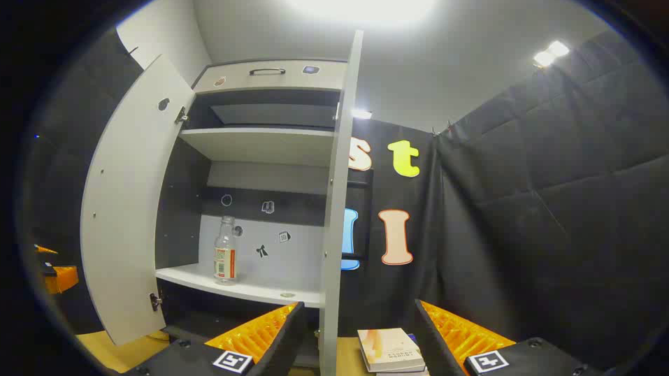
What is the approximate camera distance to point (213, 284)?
46.8cm

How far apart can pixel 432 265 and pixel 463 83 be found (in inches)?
65.91

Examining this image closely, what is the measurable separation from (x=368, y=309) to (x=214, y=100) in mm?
1160

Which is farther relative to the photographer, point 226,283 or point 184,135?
point 184,135

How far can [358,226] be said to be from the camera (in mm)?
984

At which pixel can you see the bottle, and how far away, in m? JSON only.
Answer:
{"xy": [225, 249], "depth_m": 0.540}

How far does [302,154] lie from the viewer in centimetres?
71.9

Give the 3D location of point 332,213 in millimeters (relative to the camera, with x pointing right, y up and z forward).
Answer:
(-2, -32, 244)

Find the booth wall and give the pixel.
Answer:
(561, 233)

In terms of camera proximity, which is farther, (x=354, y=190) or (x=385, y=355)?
(x=354, y=190)

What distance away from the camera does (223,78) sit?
0.606 meters

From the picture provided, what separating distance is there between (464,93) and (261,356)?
2.028 metres

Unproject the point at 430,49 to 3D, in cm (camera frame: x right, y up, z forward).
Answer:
(71.9, 132.0, 134.5)

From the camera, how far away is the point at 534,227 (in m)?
0.552

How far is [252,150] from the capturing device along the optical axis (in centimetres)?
71.2

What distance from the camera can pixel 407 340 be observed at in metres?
0.543

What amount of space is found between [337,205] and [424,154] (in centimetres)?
121.1

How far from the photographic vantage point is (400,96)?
4.787 ft

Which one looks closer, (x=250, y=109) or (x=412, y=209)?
(x=250, y=109)
